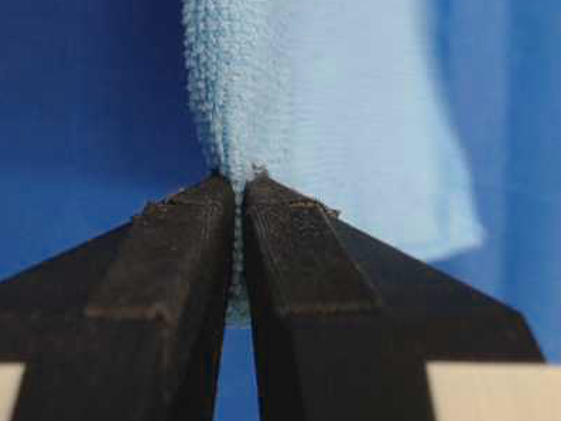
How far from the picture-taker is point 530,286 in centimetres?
27.1

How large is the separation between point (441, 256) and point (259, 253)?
0.152 meters

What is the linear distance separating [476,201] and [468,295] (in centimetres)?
17.4

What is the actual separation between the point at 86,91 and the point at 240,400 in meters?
0.103

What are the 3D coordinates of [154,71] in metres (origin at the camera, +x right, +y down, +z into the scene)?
(-0.037, -0.041, 0.262)

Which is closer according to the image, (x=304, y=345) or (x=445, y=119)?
(x=304, y=345)

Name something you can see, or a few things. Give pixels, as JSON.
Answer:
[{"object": "towel", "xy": [304, 44]}]

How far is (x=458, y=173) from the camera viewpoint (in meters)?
0.268

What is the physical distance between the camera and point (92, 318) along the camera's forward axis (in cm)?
9.1

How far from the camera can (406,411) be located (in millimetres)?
77

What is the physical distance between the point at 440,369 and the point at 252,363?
0.636 feet

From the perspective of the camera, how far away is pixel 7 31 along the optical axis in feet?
0.848

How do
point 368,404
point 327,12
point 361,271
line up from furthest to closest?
point 327,12 > point 361,271 > point 368,404

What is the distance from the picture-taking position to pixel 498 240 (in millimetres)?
270

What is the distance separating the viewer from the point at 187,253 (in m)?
0.113

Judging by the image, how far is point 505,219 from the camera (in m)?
0.270

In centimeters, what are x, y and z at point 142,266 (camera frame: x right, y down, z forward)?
(-1.7, 0.7, 10.8)
